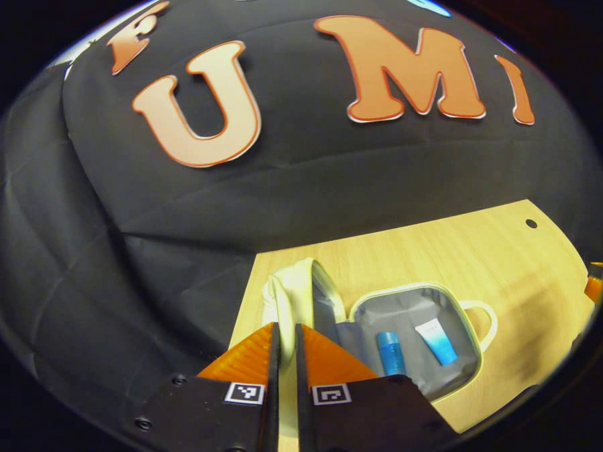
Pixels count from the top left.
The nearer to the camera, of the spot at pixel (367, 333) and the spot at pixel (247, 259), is the spot at pixel (367, 333).
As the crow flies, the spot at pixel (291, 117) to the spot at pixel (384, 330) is 551mm.
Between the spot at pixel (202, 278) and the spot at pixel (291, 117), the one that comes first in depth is the spot at pixel (291, 117).
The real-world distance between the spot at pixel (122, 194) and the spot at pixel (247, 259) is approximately 513mm.
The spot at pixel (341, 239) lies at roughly 715mm from the camera.
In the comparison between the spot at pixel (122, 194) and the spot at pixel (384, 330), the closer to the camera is the spot at pixel (384, 330).
